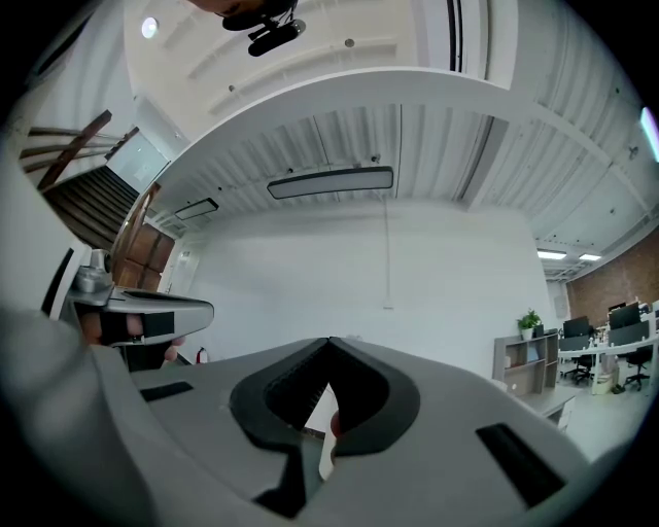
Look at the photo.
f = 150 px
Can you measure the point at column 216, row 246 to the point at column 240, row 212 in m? Somewhere around 0.72 metres.
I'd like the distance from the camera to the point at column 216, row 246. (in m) Its depth is about 2.33 metres.
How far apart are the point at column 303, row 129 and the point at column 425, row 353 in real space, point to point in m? approx 2.26 metres
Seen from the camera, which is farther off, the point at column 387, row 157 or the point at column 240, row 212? The point at column 240, row 212 is the more distant one.
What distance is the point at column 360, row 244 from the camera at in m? Maybe 1.64 metres.
